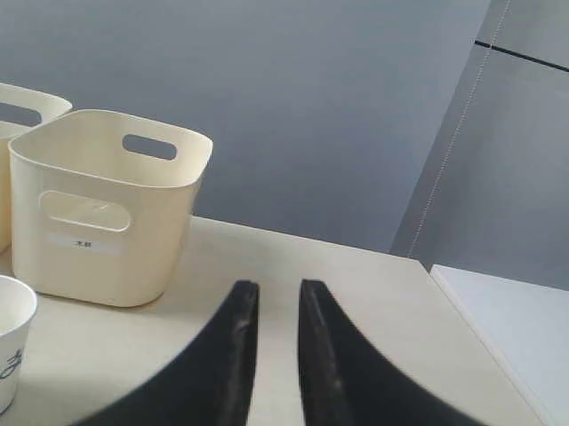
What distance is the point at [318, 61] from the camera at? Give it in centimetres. About 91.6 cm.
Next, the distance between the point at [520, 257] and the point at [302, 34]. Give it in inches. About 29.8 in.
